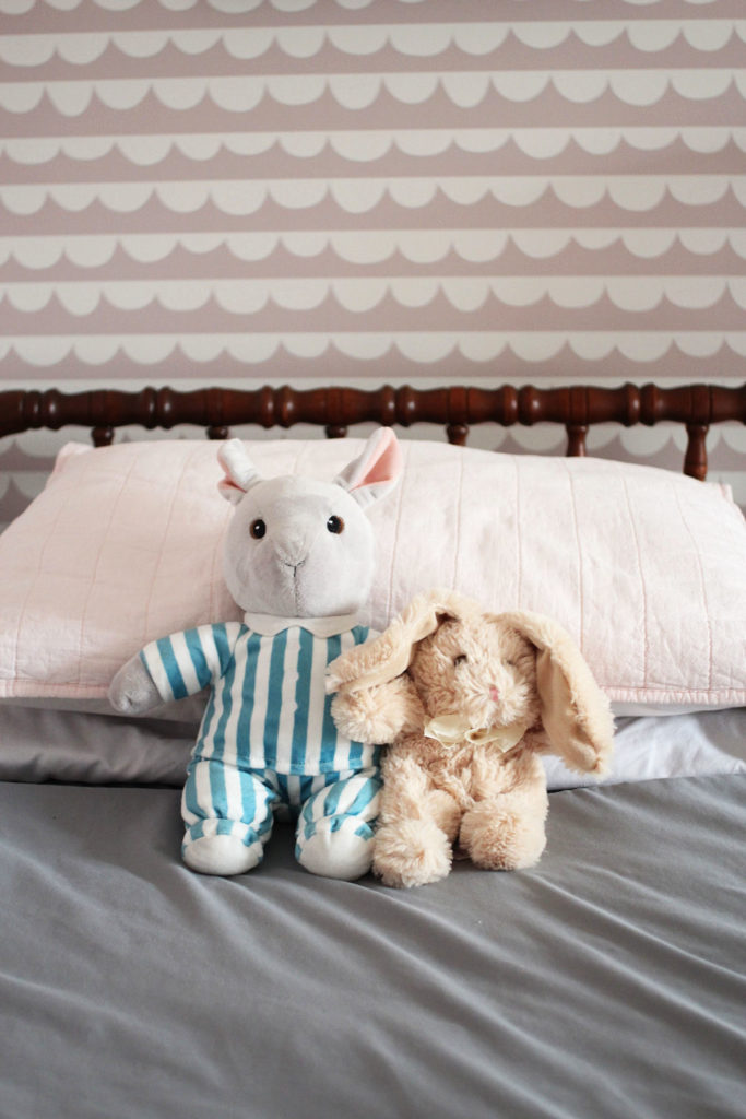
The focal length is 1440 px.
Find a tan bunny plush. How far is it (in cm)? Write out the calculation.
Position in the image: (468, 732)
Edges: (436, 880), (490, 615)
Size in the image = sqrt((490 - 436)^2 + (880 - 615)^2) = 270 px
Actual size ≈ 19.6 cm
Depth = focal length * actual size / size in the image = 1440 * 19.6 / 270 = 104.5 cm
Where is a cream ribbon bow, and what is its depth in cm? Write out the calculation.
Position in the image: (468, 733)
Edges: (425, 728), (522, 737)
Size in the image = sqrt((522 - 425)^2 + (737 - 728)^2) = 97 px
Actual size ≈ 7.2 cm
Depth = focal length * actual size / size in the image = 1440 * 7.2 / 97 = 106.9 cm
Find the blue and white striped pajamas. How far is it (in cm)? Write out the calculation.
Position in the image: (267, 734)
Edges: (203, 626), (331, 841)
Size in the image = sqrt((331 - 203)^2 + (841 - 626)^2) = 250 px
Actual size ≈ 18.5 cm
Depth = focal length * actual size / size in the image = 1440 * 18.5 / 250 = 106.6 cm
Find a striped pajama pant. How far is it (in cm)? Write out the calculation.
Position in the image: (280, 798)
Edges: (181, 802), (378, 804)
Size in the image = sqrt((378 - 181)^2 + (804 - 802)^2) = 197 px
Actual size ≈ 14.2 cm
Depth = focal length * actual size / size in the image = 1440 * 14.2 / 197 = 103.8 cm
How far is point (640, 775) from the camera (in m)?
1.142
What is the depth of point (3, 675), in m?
1.155
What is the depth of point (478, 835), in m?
1.017
